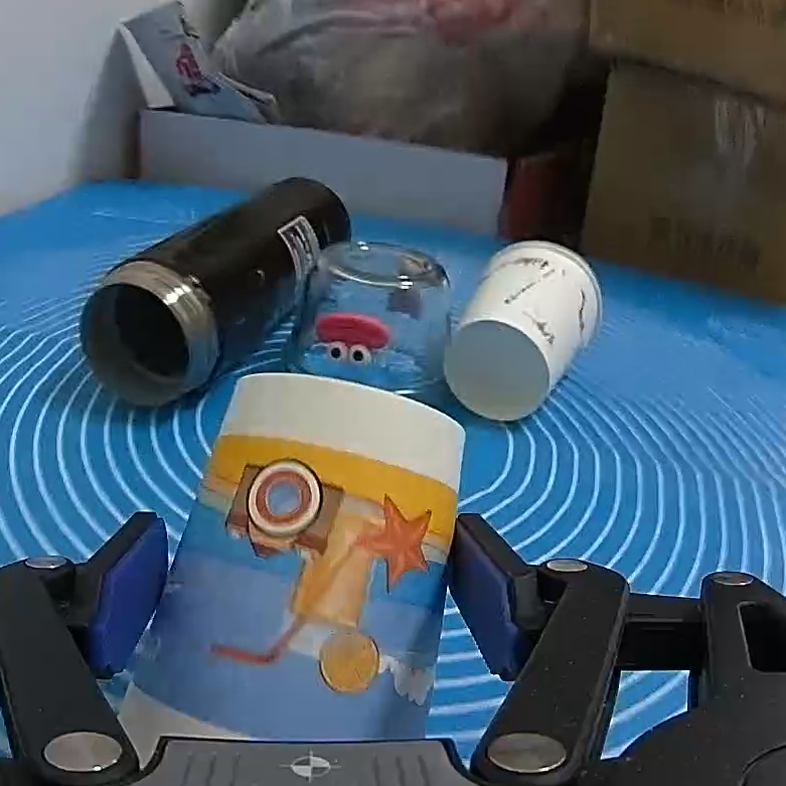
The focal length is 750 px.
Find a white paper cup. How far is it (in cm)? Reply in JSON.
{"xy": [533, 310], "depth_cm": 32.4}
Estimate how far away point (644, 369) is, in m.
0.403
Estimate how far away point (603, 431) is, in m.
0.337
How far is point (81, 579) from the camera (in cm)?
10.1
